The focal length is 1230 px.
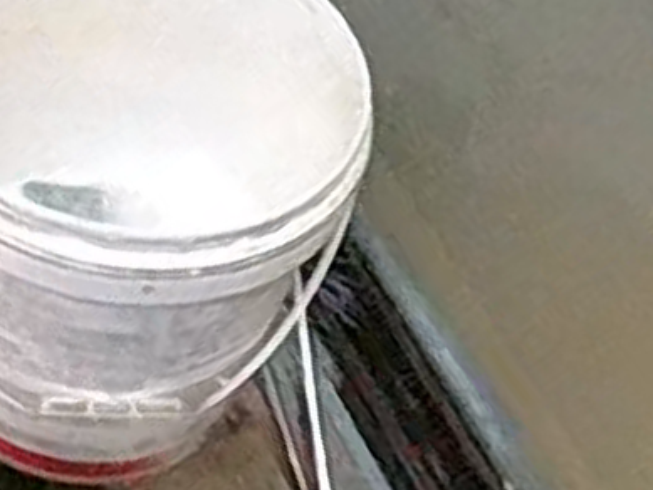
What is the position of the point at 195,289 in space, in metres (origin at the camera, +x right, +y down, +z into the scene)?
(-0.076, 0.026, 0.723)

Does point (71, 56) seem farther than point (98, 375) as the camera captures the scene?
Yes

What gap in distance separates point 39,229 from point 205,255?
96mm

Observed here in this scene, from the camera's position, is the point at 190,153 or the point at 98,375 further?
the point at 190,153

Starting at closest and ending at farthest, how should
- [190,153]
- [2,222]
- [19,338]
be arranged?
[2,222] < [19,338] < [190,153]

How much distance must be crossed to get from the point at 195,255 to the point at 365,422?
1.105 feet

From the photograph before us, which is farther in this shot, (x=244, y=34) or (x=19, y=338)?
(x=244, y=34)

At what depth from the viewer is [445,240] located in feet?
3.075

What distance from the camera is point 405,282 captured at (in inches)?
37.54

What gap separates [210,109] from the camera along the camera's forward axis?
3.200 ft

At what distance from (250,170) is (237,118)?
0.164ft

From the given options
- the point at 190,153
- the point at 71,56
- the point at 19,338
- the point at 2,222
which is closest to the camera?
the point at 2,222

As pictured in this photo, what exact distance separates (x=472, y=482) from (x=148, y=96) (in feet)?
1.227

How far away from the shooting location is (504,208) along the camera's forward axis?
2.956 feet

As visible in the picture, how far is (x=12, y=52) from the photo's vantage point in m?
0.877

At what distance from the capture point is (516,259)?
88.9 centimetres

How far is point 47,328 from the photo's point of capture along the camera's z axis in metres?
0.748

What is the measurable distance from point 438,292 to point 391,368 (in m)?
0.075

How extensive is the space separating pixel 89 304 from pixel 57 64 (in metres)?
0.251

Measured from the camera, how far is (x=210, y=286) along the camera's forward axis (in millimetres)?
726

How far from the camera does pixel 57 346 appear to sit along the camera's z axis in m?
0.758

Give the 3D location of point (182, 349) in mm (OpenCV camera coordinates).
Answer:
(-92, 67, 786)

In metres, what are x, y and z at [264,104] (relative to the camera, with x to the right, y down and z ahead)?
(-0.049, -0.109, 0.974)
